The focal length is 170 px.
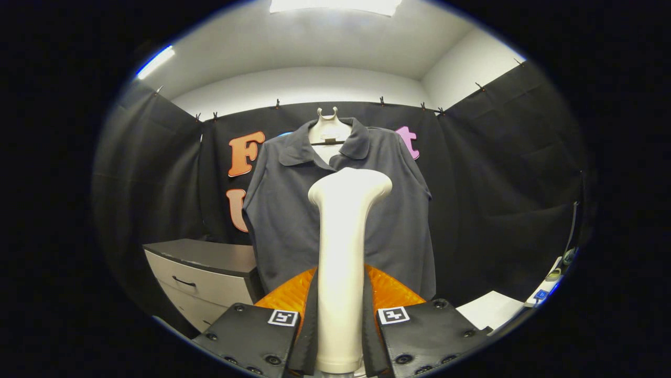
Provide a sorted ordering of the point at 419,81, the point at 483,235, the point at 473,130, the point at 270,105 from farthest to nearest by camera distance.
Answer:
the point at 419,81
the point at 270,105
the point at 473,130
the point at 483,235

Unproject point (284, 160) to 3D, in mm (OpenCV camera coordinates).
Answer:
(-140, -101, 408)

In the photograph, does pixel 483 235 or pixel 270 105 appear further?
pixel 270 105

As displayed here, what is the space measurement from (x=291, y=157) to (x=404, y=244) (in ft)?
1.194

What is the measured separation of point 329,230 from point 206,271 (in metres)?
0.447

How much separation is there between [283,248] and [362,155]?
318 mm

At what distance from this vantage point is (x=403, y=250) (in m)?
0.361

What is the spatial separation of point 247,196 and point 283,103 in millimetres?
1154

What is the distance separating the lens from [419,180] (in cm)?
37.5

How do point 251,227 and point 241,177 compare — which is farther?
point 241,177

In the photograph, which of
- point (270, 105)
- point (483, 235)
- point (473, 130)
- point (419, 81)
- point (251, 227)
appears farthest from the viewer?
point (419, 81)

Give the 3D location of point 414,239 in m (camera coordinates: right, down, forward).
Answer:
(0.168, 0.113, 0.352)

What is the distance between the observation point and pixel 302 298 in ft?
0.282

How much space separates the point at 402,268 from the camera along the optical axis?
35.0 cm

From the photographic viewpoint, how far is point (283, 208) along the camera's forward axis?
1.260 ft

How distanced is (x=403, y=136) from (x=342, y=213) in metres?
1.170

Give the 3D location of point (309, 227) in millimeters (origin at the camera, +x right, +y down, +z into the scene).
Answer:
(-69, 81, 378)

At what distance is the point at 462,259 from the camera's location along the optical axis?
919mm

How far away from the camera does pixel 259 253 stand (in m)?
0.332

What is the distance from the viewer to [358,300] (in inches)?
3.53

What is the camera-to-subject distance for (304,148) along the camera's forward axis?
40.5cm

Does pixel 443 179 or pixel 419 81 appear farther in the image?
pixel 419 81

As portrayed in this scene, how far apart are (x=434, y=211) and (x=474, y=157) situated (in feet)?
1.776
